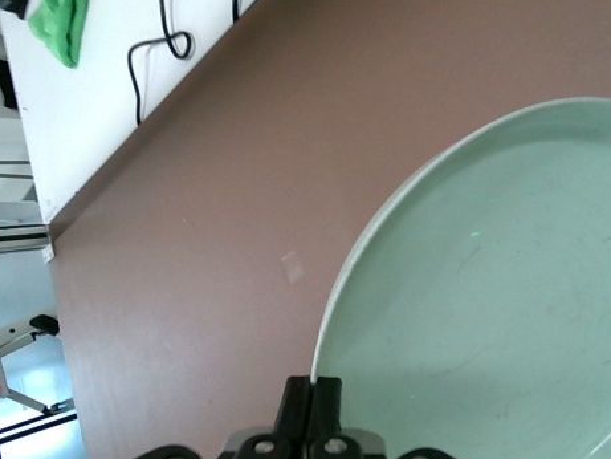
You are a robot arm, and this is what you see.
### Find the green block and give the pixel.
green block not found

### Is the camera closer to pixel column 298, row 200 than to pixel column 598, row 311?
no

